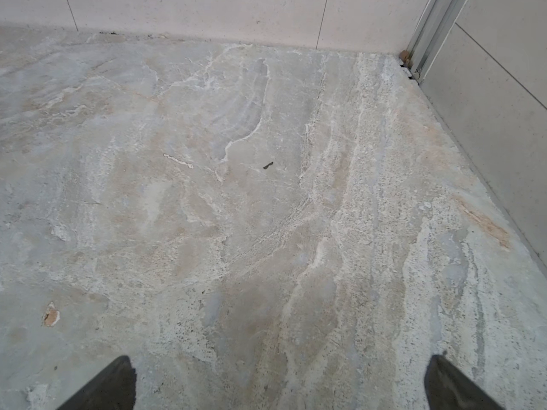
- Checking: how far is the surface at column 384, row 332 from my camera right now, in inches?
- 7.0 in.
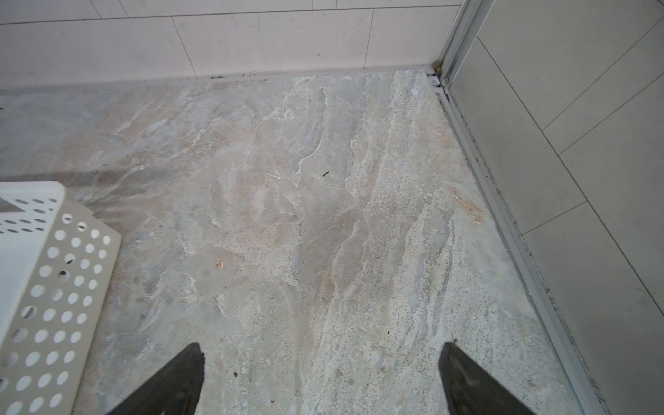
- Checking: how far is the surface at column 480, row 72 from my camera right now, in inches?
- 15.0 in.
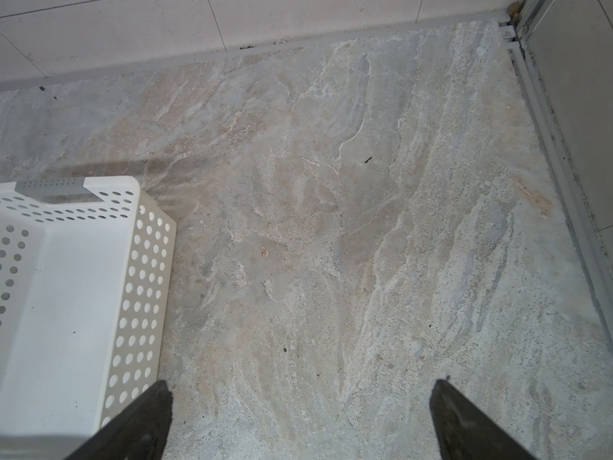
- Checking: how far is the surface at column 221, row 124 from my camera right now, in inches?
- 14.9 in.
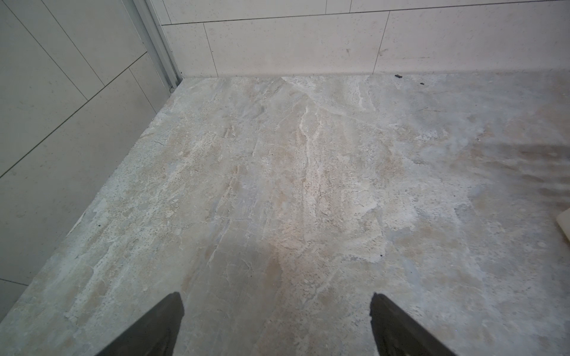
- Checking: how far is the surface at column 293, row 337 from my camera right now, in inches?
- 5.6 in.
